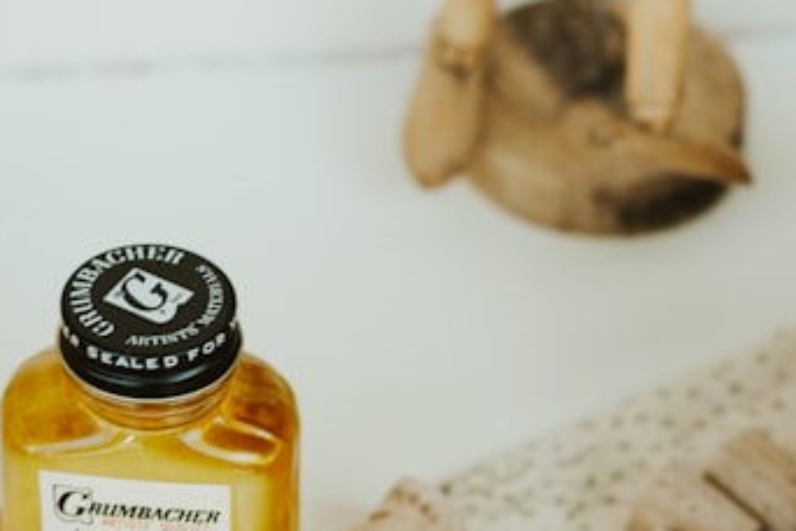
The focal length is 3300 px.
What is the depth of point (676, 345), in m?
0.852
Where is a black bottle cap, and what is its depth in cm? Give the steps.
Location: (150, 322)
Edge pixels: (64, 320), (238, 327)
Span in the image = sqrt((238 - 64)^2 + (327 - 320)^2) = 174 px
True span ≈ 3.6 cm
Distance = focal length * true span / span in the image = 3300 * 3.6 / 174 = 68.3 cm
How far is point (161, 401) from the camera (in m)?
0.674
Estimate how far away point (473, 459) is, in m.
0.823
